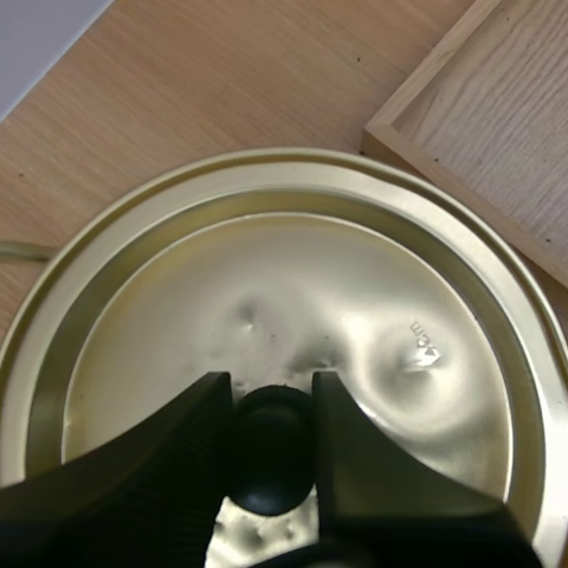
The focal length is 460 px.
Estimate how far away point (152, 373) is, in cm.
14.1
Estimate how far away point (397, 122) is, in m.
0.197
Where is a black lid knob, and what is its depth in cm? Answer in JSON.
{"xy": [270, 454], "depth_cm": 11.5}
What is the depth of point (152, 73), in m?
0.225
